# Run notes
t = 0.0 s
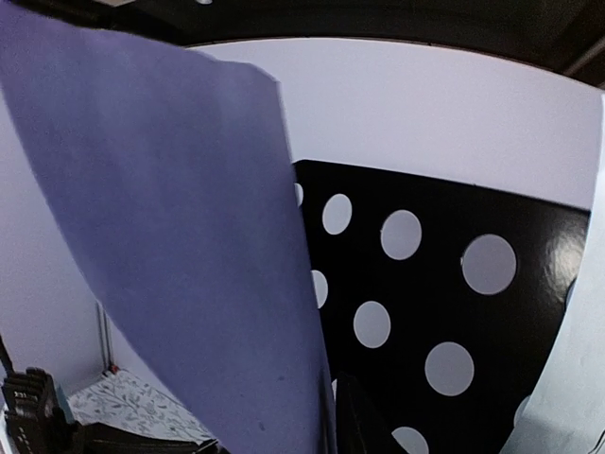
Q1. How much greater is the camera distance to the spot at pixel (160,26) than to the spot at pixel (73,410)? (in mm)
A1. 2422 millimeters

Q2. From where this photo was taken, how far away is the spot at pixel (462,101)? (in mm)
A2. 452 millimeters

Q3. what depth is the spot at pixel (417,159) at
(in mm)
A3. 493 millimeters

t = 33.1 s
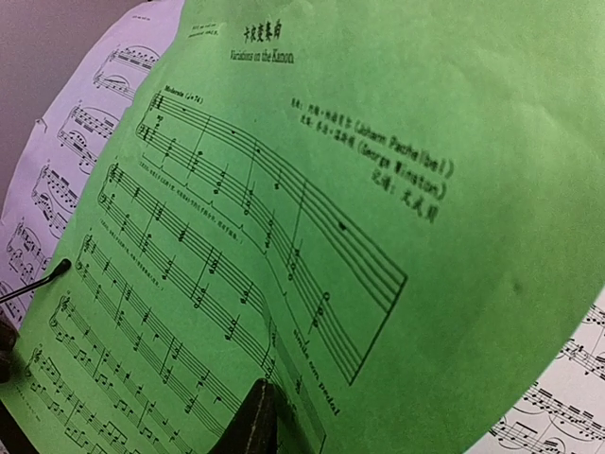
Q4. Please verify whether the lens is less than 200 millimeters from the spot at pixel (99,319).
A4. yes

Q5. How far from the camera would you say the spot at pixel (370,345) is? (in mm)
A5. 65 millimeters

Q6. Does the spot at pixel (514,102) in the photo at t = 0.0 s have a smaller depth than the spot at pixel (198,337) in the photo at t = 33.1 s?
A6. no

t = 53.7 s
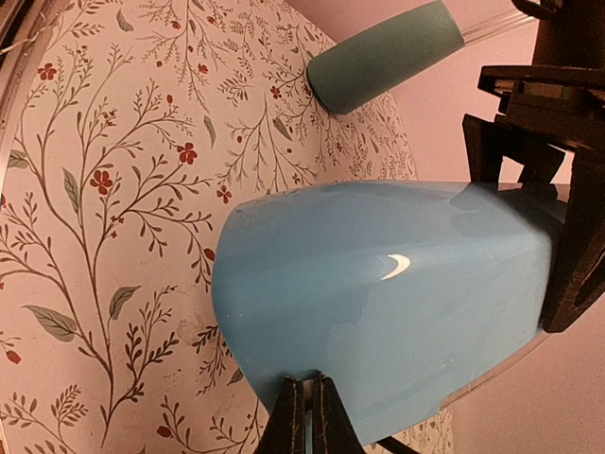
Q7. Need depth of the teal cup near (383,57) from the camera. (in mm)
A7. 364 millimeters

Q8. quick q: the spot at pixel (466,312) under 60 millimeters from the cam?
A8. no

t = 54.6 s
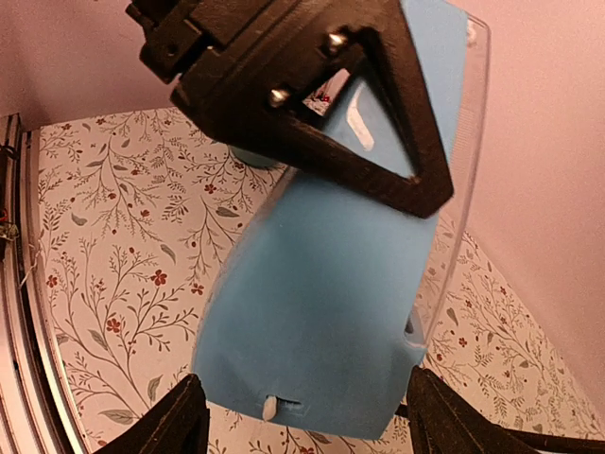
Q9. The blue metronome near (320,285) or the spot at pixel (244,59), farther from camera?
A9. the blue metronome near (320,285)

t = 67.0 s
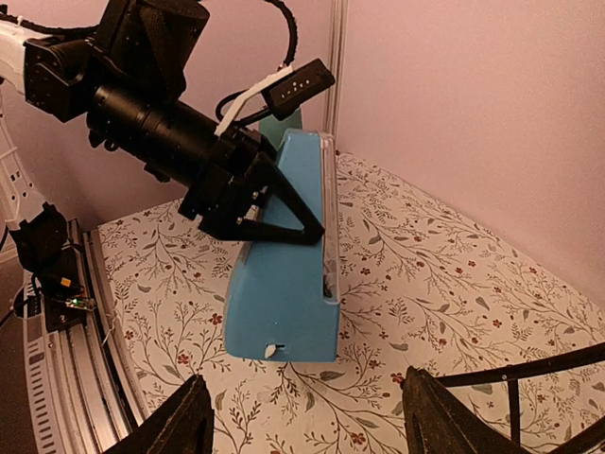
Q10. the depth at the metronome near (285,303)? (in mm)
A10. 266 millimeters

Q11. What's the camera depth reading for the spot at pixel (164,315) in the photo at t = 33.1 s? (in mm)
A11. 129 millimeters

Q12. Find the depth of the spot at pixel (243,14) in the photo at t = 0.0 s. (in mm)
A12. 3072 millimeters

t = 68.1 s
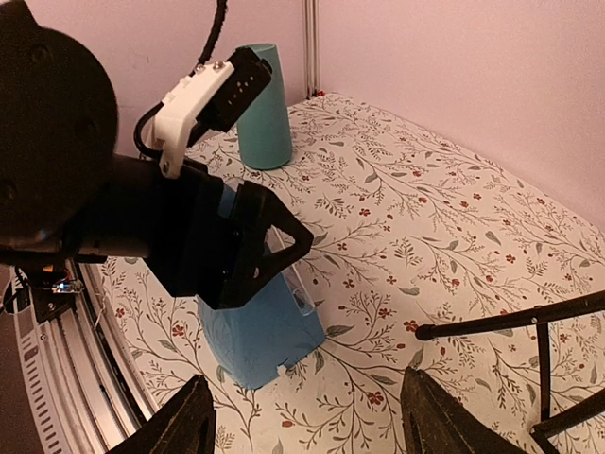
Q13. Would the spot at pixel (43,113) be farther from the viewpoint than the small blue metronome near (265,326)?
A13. no

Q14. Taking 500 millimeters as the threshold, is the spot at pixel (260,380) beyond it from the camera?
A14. no

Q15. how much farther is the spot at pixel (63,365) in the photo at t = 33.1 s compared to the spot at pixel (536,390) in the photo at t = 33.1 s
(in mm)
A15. 39 millimeters

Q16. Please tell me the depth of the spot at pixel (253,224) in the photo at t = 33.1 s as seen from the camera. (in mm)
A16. 114 millimeters

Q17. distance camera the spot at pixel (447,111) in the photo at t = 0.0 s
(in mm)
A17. 463 millimeters

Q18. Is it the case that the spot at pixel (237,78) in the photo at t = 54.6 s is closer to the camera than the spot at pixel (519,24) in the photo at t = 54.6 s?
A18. yes

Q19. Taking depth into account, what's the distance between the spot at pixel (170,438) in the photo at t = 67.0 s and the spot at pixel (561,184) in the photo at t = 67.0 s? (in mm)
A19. 681 millimeters

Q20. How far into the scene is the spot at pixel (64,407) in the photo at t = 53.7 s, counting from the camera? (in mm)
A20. 124 millimeters

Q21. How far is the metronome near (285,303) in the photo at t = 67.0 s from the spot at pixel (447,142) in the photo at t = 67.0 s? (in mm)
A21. 584 millimeters

